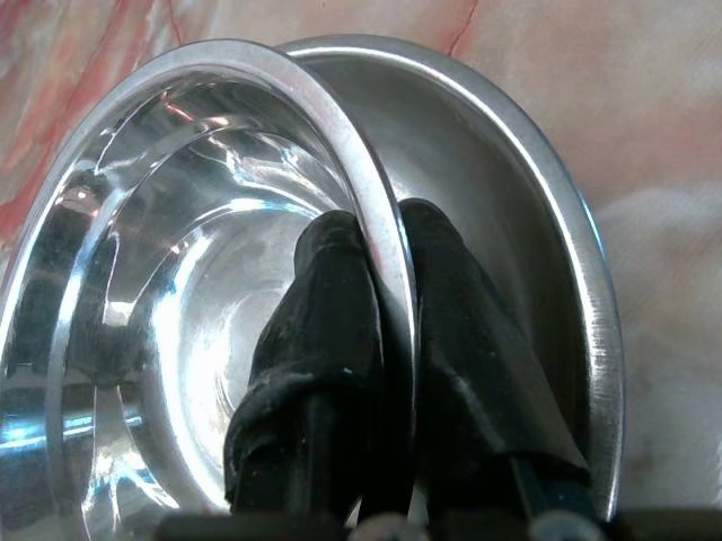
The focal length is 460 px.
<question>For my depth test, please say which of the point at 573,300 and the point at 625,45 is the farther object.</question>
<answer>the point at 625,45</answer>
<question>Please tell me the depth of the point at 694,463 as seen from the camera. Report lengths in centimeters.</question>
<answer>8.8cm</answer>
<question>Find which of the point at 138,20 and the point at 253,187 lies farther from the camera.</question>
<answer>the point at 138,20</answer>
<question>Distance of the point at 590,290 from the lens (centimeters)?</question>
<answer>7.7cm</answer>
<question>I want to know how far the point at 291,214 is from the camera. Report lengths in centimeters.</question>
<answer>13.2cm</answer>
